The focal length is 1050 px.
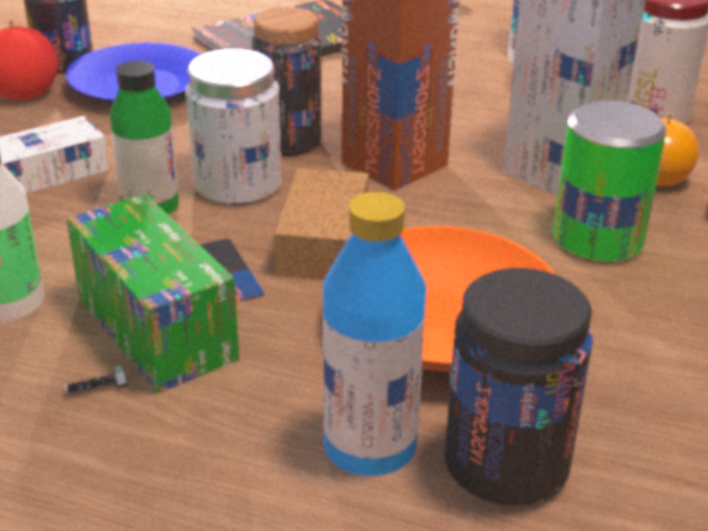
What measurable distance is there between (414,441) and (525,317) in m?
0.13

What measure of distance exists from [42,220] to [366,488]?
39.8 cm

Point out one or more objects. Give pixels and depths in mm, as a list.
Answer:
- bolt (99, 380): 695 mm
- jar (58, 10): 1074 mm
- box (315, 221): 802 mm

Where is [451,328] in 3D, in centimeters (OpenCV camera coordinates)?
(6.9, 4.5, 75.2)

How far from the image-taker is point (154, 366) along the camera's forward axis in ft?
2.25

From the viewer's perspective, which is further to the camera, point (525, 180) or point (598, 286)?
point (525, 180)

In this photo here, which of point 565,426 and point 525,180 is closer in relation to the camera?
point 565,426

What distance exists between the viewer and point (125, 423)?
0.67 meters

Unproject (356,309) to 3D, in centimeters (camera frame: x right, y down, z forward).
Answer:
(0.2, 2.4, 57.1)

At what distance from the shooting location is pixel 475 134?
101.3 cm

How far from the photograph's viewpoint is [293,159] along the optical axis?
96.6 cm

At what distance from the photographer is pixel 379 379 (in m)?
0.59

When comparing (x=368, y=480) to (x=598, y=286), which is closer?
(x=368, y=480)

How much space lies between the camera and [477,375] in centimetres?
57.1

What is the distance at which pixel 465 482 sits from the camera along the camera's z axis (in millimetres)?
618

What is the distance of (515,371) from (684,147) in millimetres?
425

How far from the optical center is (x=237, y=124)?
0.85 metres

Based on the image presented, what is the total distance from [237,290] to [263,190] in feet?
0.43
